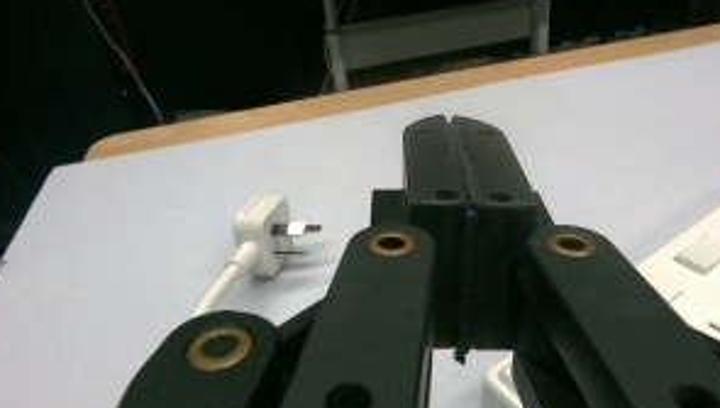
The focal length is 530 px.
How far from the camera would you say point (657, 240) is?
That's 27.3 centimetres.
How far from the camera would you say the plug at (272, 233) is?
That's 28.1 centimetres.
How far from the camera would you say point (59, 86) is?
That's 159.1 centimetres.
